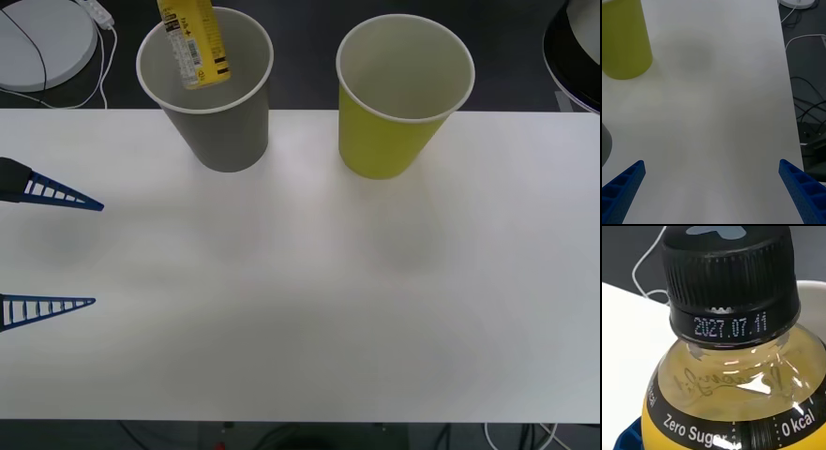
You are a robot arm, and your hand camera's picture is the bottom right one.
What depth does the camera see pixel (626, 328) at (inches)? approximately 22.3 in
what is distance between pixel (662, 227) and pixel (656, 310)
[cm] approximately 95.3 cm
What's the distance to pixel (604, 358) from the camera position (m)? approximately 0.566 m
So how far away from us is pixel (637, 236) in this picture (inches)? approximately 57.1 in
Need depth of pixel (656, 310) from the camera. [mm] approximately 559 mm
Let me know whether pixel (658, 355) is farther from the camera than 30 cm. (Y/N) Y
